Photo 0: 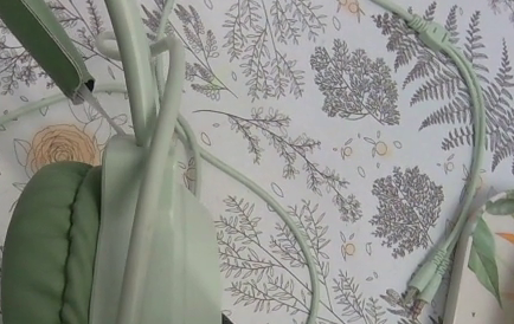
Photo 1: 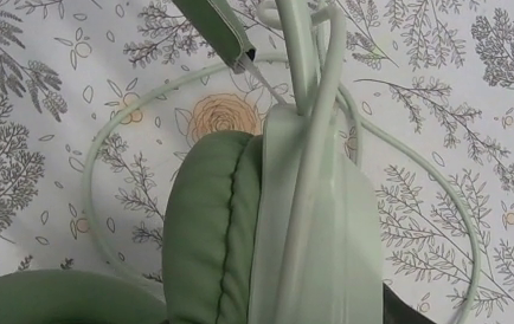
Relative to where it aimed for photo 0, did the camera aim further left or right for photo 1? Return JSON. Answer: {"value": "left"}
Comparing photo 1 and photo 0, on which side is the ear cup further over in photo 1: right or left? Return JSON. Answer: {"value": "right"}
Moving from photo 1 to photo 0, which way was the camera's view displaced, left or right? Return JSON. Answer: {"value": "right"}
